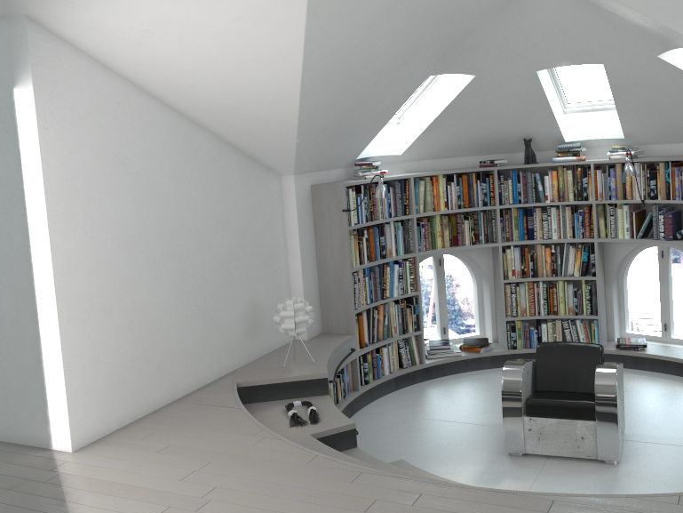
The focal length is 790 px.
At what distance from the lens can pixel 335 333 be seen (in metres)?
7.23

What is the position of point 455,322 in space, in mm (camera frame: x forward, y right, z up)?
(27192, 3902, -2242)

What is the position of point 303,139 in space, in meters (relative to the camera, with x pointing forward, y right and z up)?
(6.07, -0.30, 0.91)

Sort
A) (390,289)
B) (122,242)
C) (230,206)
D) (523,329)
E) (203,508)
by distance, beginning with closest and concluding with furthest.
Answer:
(203,508)
(122,242)
(230,206)
(390,289)
(523,329)

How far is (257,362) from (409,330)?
1887 mm

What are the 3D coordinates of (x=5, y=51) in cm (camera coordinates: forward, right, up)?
(459, -198, 121)

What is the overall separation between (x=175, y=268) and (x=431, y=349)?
3.33m

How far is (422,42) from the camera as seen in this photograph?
5623 mm

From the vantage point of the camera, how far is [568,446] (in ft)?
19.0

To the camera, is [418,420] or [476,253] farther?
[476,253]

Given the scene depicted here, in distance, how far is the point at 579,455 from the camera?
5.78m

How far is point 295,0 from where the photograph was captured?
3972 millimetres

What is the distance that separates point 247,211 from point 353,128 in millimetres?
1134

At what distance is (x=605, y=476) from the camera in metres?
5.55

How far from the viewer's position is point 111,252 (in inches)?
202

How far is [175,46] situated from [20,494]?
265 cm

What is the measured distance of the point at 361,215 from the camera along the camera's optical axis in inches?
286

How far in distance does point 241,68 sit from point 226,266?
187cm

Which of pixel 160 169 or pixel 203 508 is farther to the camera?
pixel 160 169

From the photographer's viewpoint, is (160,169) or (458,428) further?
(458,428)

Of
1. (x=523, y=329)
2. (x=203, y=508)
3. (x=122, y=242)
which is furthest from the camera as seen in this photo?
(x=523, y=329)

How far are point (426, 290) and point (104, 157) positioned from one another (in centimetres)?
2189

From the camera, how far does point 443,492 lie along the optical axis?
3957mm
